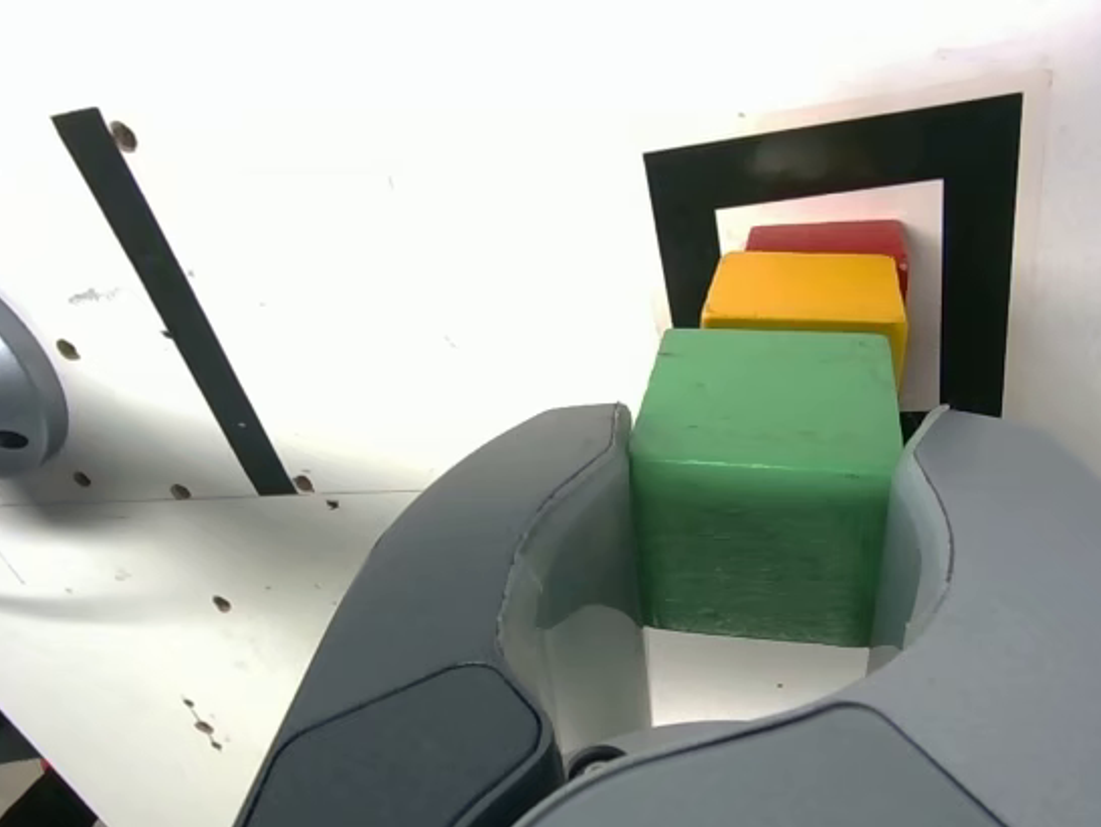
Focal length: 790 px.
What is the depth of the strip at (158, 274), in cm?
27.3
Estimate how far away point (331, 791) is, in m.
0.066
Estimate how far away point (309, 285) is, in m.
0.268
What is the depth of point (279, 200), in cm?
25.3
